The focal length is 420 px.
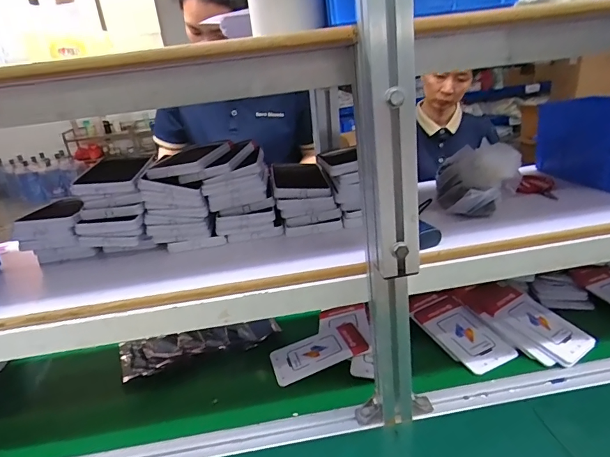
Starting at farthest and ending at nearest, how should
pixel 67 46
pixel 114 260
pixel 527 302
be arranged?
pixel 527 302 → pixel 114 260 → pixel 67 46

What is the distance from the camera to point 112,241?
2.020 ft

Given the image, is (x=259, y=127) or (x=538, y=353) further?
(x=259, y=127)

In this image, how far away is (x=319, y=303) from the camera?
560 millimetres

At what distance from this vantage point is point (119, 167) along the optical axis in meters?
0.73

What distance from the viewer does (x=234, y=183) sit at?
612 millimetres

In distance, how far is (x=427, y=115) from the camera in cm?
135.5

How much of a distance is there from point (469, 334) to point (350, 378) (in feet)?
0.72

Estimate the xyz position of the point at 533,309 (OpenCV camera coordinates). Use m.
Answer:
(0.389, 0.139, 0.712)

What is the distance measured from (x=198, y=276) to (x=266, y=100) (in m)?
0.58

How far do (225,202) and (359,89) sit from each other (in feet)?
0.97

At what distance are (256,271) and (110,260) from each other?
0.22 meters

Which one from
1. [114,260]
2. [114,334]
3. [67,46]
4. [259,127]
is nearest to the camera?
[114,334]

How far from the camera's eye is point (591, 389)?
58.4 cm

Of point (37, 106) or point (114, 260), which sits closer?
point (37, 106)

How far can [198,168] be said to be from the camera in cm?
59.5

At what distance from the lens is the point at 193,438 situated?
593 millimetres

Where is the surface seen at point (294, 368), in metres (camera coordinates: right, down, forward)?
(-0.018, 0.228, 0.679)

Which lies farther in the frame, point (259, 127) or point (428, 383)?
point (259, 127)

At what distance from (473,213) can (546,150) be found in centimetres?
26.9

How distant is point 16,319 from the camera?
1.616ft

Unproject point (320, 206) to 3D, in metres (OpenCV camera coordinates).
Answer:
(0.023, -0.034, 0.636)

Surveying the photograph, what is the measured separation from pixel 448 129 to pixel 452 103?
0.09 m
